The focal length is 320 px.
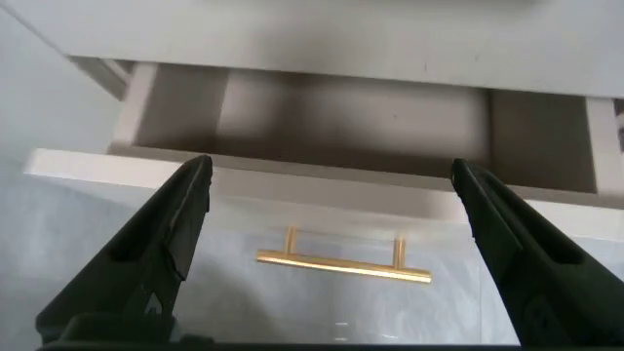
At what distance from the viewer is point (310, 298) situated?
66.5 centimetres

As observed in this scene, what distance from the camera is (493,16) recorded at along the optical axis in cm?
15.2

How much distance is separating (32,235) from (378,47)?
3.033ft

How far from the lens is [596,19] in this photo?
14.9 centimetres

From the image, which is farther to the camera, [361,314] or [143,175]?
[361,314]

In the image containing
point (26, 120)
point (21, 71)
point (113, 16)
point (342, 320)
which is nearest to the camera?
point (113, 16)

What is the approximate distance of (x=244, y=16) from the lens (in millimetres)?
171

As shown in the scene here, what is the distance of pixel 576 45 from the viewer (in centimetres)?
16.6

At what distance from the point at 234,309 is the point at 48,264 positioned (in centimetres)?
45.4

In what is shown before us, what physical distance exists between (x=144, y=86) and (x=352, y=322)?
22.97 inches

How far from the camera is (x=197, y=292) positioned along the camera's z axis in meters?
0.671

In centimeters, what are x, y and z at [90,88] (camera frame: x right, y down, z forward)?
(-18.4, -7.1, 26.5)

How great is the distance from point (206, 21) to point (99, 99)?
0.171 m

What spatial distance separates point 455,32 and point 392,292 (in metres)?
0.604

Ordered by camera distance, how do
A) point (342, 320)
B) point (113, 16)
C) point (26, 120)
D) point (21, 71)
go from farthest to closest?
point (342, 320) > point (26, 120) > point (21, 71) > point (113, 16)

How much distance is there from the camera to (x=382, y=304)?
65.8 cm

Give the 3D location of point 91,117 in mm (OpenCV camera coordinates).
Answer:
(-227, -57, 328)

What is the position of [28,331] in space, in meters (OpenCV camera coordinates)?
(-0.607, 0.342, 0.684)

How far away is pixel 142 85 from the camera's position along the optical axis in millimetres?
259

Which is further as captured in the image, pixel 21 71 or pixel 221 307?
pixel 221 307

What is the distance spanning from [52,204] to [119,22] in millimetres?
799

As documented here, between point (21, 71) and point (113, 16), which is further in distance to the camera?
point (21, 71)

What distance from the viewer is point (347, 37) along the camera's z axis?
0.179 meters
